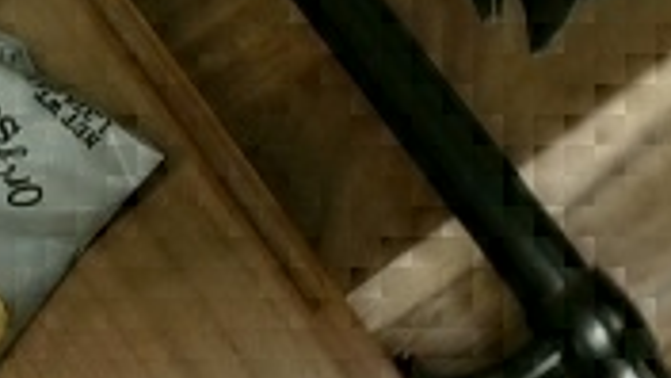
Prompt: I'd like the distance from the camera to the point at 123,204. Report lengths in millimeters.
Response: Its depth is about 394 mm.

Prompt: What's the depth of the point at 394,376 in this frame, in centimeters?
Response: It's 30 cm away.

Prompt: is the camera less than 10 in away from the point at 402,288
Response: Nope.

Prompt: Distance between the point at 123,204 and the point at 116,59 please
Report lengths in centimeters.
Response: ~8 cm

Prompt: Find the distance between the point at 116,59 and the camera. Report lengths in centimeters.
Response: Its depth is about 33 cm.

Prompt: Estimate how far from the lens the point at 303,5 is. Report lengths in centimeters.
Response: Around 35 cm.

